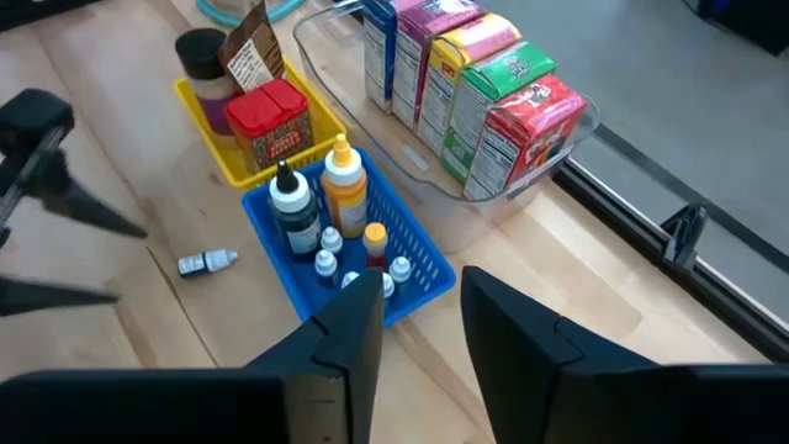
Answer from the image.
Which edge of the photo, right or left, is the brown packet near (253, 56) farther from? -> right
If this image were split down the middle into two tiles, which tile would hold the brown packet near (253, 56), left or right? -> left
